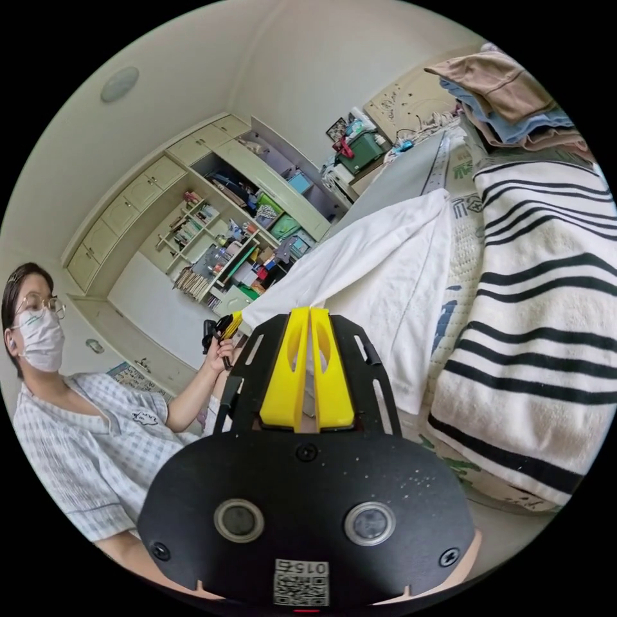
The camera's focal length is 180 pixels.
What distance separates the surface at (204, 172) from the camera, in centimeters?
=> 208.1 cm
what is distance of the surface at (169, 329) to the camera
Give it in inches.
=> 91.5 in
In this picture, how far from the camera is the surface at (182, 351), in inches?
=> 94.8 in
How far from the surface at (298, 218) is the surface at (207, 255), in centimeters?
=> 148.8 cm
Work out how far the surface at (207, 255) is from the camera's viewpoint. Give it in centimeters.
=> 237.5 cm
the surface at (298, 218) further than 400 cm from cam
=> no
